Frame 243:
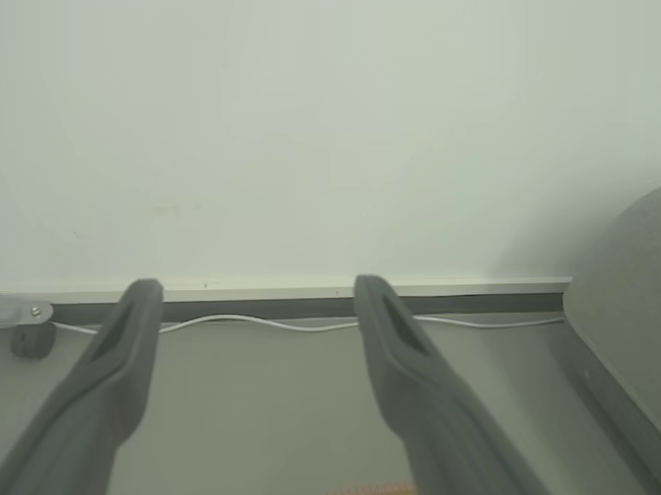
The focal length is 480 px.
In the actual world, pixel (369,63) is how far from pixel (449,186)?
227 mm
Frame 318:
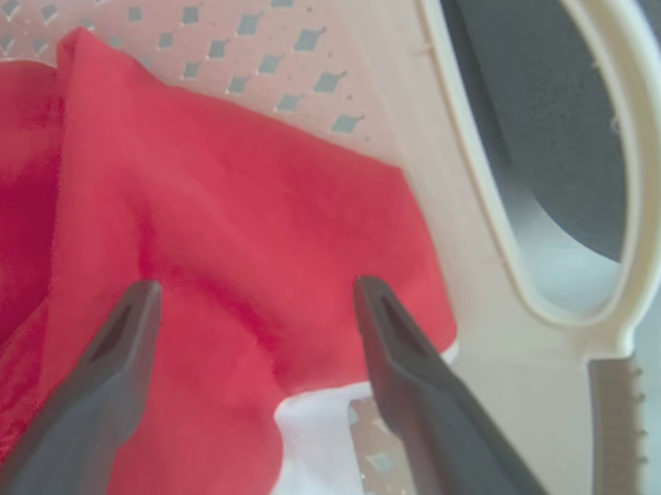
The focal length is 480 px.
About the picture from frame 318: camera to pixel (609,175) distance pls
269 mm
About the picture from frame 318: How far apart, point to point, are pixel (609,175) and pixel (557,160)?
26 mm
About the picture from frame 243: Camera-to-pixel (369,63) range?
584 mm
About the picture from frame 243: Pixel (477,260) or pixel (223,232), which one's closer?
pixel (223,232)
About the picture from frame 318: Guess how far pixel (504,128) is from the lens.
294 mm
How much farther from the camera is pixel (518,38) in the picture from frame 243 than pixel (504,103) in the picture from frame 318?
318 mm
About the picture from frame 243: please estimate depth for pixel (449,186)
720 mm
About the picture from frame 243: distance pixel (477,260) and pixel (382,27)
421 mm
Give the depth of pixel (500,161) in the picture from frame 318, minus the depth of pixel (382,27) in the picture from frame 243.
-251 mm
